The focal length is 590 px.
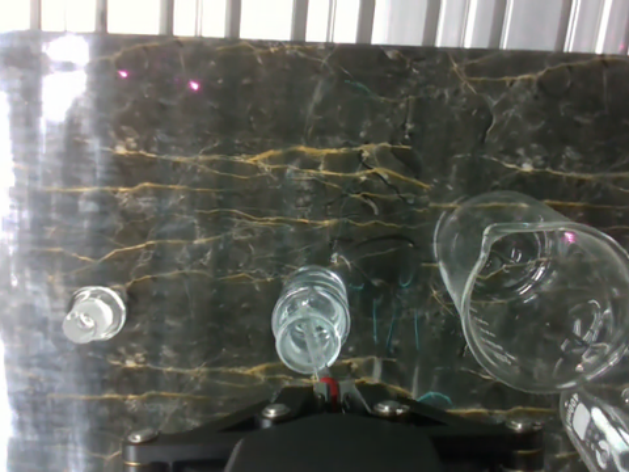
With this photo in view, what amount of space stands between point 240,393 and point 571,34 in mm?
313

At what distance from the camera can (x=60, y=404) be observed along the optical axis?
0.420 metres

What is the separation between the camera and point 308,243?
1.255ft

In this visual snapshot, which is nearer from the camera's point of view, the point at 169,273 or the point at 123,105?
the point at 123,105

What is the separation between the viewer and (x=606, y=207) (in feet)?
1.201

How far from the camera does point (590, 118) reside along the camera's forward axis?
35.3 cm

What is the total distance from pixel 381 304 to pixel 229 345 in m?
0.106

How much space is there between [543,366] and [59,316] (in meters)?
0.304

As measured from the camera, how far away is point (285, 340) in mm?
320

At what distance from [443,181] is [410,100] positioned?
0.179ft

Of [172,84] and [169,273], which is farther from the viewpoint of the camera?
[169,273]

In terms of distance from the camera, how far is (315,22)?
0.350 metres

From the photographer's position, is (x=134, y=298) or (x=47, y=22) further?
(x=134, y=298)

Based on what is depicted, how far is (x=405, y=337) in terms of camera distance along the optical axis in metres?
0.396

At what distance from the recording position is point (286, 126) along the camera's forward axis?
0.364 metres

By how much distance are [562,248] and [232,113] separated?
0.737 ft

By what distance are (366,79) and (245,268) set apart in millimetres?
142

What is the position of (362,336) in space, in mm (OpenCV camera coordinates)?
(32, 67, 397)

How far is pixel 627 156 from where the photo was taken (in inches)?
14.08

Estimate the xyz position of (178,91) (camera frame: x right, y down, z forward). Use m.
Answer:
(-0.082, -0.088, 0.363)

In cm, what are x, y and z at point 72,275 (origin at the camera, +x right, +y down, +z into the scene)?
(-15.7, 2.6, 39.5)
